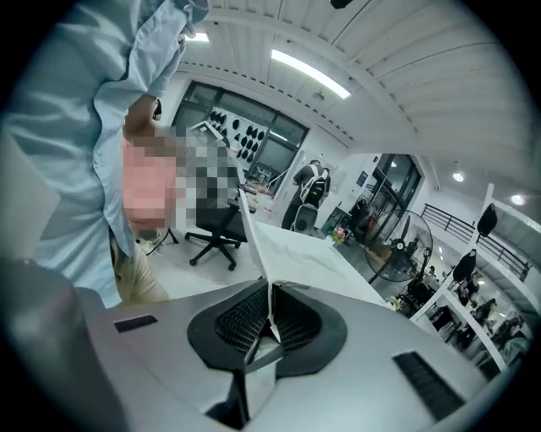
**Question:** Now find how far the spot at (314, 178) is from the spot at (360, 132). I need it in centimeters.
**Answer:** It comes to 218.7 centimeters.

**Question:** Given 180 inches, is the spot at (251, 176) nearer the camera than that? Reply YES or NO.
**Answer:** YES

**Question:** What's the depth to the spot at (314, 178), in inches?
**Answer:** Its depth is about 64.6 inches.

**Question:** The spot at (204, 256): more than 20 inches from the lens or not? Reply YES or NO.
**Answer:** YES

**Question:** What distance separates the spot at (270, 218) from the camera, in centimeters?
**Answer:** 304.7 centimeters.

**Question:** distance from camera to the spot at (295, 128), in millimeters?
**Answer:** Its depth is about 3007 millimeters.

